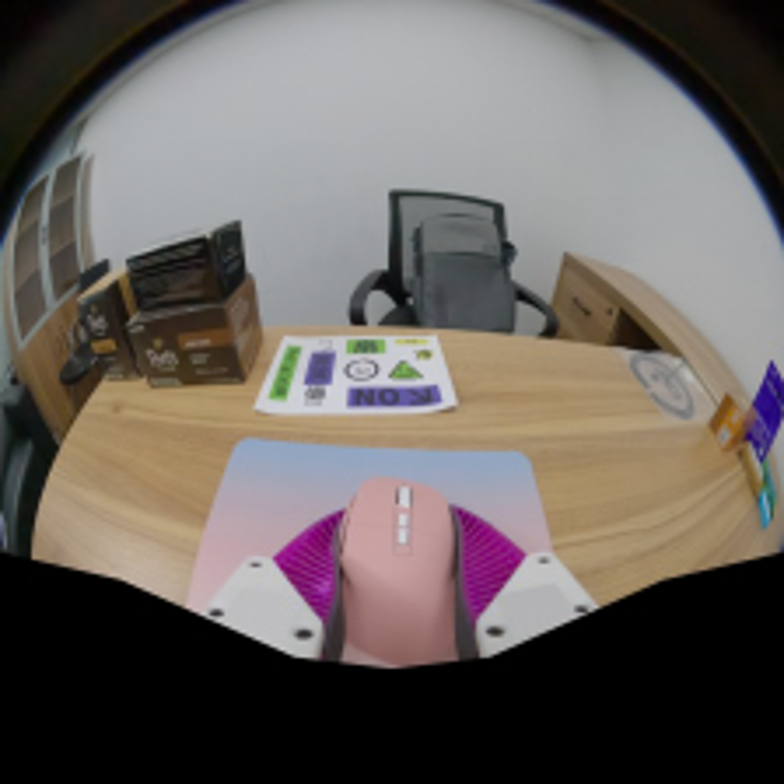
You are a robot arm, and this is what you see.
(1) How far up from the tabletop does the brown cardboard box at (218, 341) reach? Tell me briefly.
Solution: It's 9.6 cm tall.
